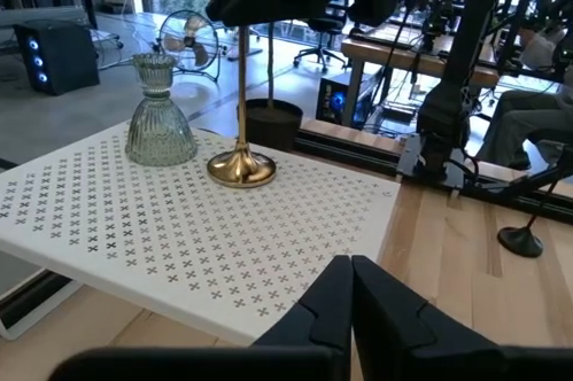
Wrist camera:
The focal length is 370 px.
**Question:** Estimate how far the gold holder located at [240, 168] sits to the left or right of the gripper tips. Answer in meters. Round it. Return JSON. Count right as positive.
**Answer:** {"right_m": -0.08}

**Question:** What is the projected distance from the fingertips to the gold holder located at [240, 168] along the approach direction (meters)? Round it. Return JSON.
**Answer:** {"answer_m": 0.25}

